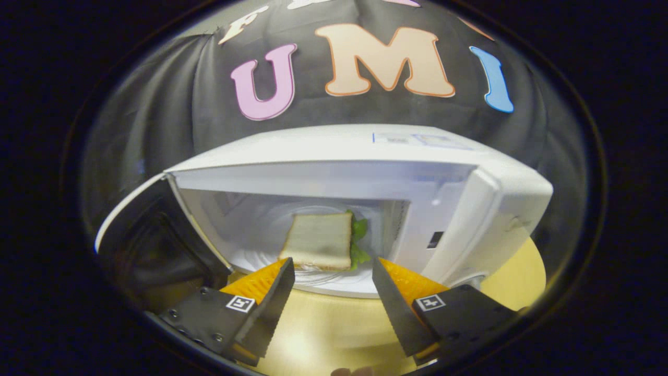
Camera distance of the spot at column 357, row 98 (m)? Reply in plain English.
The spot at column 357, row 98 sits about 0.38 meters away.

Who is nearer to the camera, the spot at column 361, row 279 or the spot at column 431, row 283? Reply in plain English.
The closer one is the spot at column 431, row 283.

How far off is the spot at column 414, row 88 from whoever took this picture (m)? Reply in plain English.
Maybe 0.33 meters.

